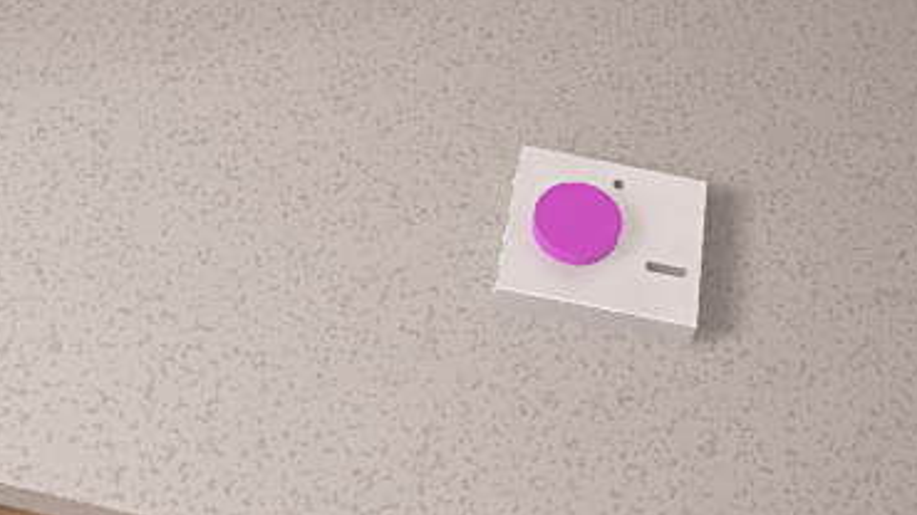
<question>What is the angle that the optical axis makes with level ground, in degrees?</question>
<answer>57</answer>
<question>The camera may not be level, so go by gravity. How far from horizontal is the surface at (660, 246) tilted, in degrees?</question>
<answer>0</answer>
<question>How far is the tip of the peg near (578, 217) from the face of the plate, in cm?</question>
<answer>0.7</answer>
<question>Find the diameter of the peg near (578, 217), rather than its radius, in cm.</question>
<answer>3.6</answer>
